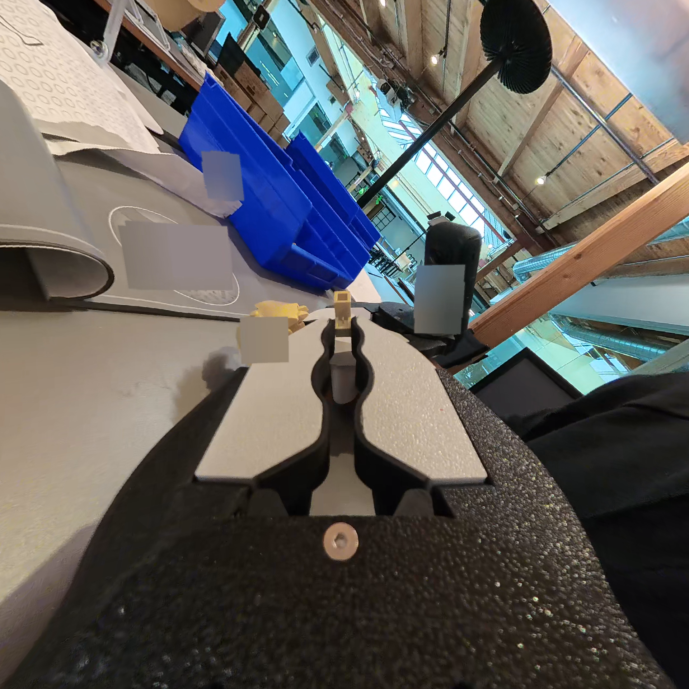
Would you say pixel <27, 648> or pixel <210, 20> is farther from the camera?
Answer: pixel <210, 20>
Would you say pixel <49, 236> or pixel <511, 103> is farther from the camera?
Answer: pixel <511, 103>
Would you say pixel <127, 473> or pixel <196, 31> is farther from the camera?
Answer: pixel <196, 31>
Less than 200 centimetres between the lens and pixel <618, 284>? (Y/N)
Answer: N
